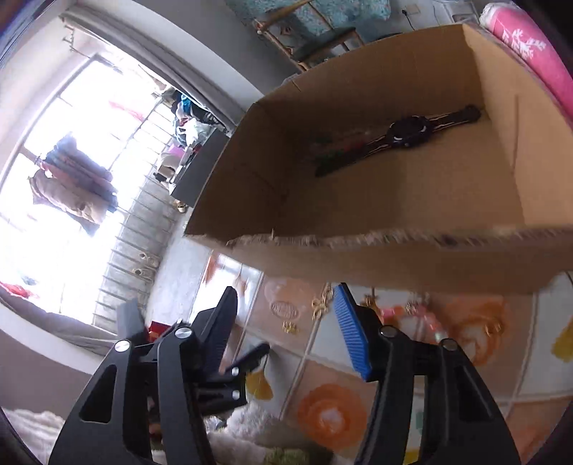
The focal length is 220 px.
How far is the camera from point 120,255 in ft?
6.37

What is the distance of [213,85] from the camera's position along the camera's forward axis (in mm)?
1364

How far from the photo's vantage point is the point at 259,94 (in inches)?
54.82

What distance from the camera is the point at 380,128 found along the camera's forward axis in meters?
0.26

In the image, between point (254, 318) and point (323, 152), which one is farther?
point (323, 152)

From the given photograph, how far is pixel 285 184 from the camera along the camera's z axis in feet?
1.13

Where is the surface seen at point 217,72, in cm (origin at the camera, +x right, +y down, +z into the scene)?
(-48.2, -120.5, 122.8)

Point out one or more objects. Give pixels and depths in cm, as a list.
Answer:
- box (358, 200): 25.3 cm
- black watch (408, 132): 22.2 cm

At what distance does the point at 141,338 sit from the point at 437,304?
0.893ft

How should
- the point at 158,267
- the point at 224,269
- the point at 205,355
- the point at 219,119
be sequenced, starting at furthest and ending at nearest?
the point at 158,267 > the point at 219,119 > the point at 224,269 > the point at 205,355

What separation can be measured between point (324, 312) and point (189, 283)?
5.045ft

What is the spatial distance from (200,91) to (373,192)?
1.70m

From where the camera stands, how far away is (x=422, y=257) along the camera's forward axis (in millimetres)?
104

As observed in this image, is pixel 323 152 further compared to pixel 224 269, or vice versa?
pixel 224 269

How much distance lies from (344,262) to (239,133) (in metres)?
0.24

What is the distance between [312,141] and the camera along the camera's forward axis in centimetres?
34.1

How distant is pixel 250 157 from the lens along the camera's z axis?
11.74 inches

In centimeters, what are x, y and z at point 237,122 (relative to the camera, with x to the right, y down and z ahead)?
(-38.4, -94.8, 162.6)
